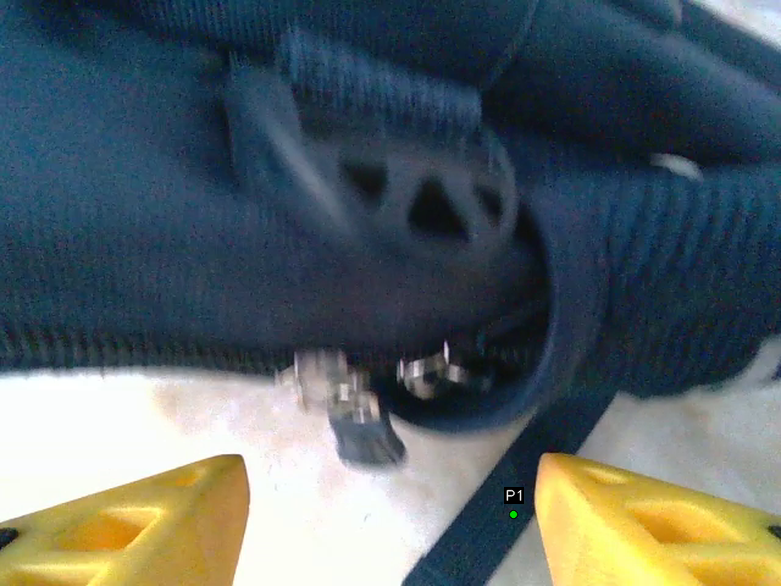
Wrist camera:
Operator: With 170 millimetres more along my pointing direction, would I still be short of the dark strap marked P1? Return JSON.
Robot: {"value": false}
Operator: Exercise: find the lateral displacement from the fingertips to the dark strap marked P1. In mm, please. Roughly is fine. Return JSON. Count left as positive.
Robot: {"left_mm": -51}
